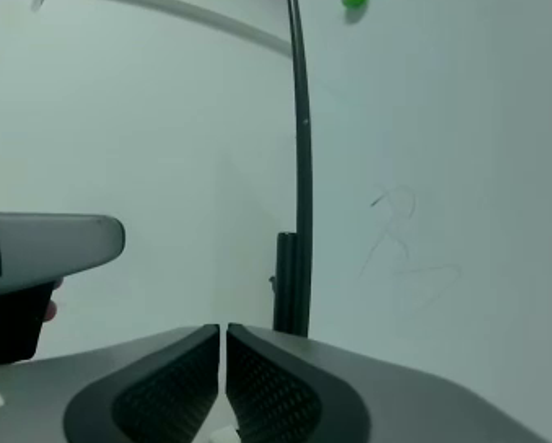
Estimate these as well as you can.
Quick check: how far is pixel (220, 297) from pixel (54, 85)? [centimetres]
Around 93.2 centimetres
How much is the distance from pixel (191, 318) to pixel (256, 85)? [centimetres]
Around 97.4 centimetres
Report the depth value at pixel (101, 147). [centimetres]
Around 63.5 centimetres
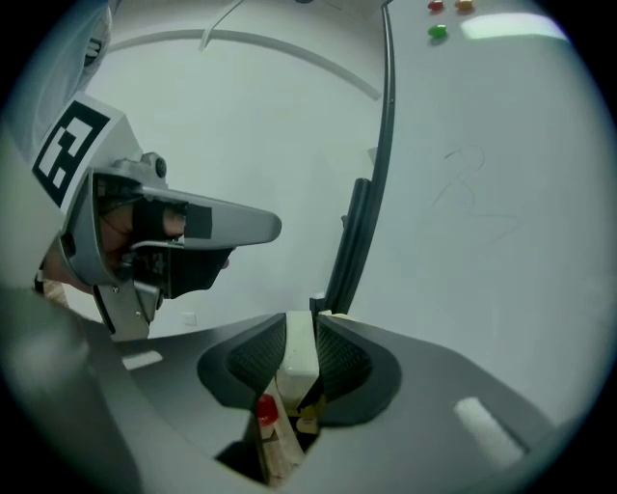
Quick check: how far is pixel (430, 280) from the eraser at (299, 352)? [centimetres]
Around 11.7 centimetres
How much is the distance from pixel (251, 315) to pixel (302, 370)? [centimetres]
Around 82.4 centimetres
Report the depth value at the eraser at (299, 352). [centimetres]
Around 9.5 centimetres
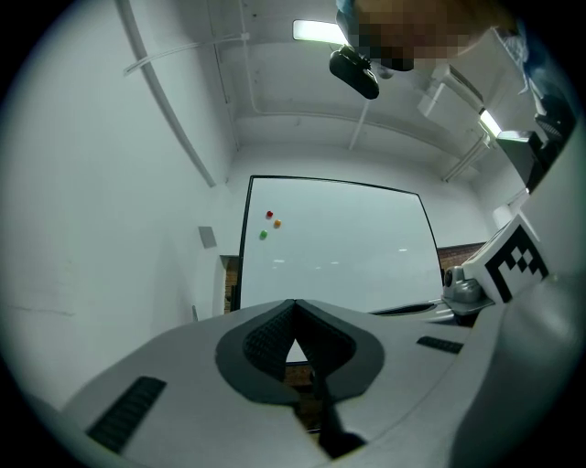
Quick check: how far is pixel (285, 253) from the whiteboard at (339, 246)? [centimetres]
Around 24.6 centimetres
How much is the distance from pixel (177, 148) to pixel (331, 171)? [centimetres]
Around 165.8 centimetres
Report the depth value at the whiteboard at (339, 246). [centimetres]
Around 60.7 centimetres
